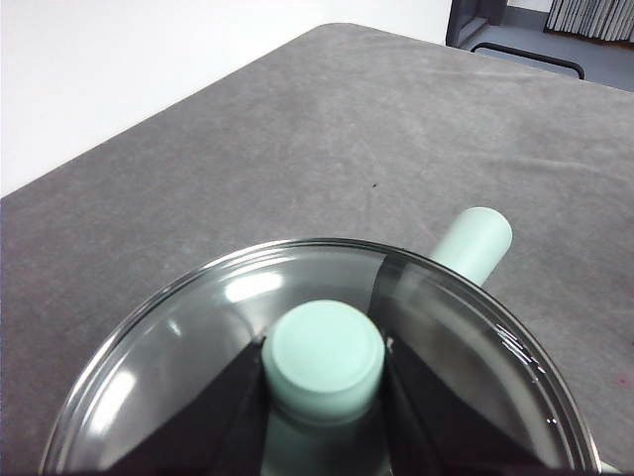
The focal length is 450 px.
Give the depth of point (20, 300) relative to the camera. No need to be exact. -> 0.34 m.
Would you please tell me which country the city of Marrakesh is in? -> Marrakesh is in Morocco.
So which is further, point (258, 418) or the lid at (179, 358)? -> The lid at (179, 358).
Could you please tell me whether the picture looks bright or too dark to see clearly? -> Bright enough to see clearly
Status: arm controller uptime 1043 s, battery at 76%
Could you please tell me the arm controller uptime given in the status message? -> 1043 s
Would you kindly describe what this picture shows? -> A pot or pan with a clear glass lid, a pale green knob and a pale green handle sits on a dark grey surface.
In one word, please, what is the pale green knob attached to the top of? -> Lid
How far off is the mint knob at (324, 358) from whoever took this picture? No need to be exact. -> 0.11 m.
